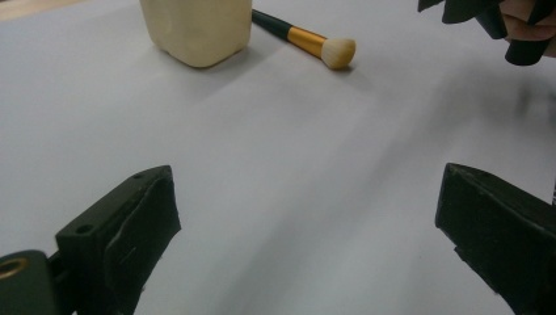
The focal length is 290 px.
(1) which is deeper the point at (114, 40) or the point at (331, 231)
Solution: point at (114, 40)
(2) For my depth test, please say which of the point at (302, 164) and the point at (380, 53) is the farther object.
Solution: point at (380, 53)
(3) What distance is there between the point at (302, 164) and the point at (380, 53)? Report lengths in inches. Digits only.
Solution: 7.9
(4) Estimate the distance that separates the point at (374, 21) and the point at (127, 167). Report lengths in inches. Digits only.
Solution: 13.9
